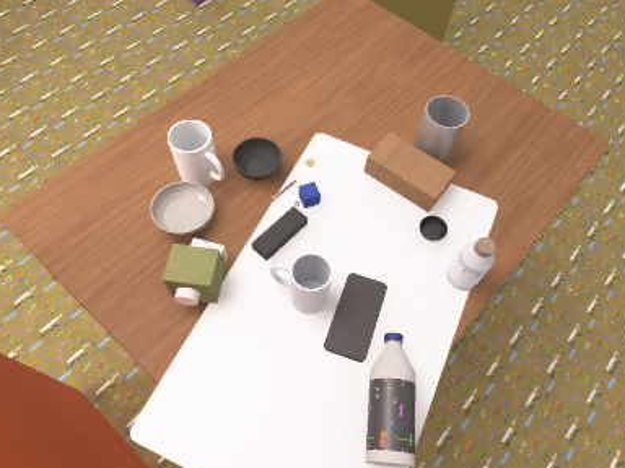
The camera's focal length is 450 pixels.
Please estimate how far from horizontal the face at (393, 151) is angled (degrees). 0
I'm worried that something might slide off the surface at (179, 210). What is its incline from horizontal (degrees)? 0
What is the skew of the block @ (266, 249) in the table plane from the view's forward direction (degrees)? 38
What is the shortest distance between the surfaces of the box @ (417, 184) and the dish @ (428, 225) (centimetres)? 1.7
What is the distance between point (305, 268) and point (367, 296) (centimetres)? 11.9
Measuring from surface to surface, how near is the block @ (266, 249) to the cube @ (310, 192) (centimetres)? 2.1
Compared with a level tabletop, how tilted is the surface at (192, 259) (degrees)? 0
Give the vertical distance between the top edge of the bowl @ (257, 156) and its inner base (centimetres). 3.3
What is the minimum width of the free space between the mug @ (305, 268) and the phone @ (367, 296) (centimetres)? 1.8
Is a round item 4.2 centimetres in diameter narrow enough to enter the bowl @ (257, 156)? Yes
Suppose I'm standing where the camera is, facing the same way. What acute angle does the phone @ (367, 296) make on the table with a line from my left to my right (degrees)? 71
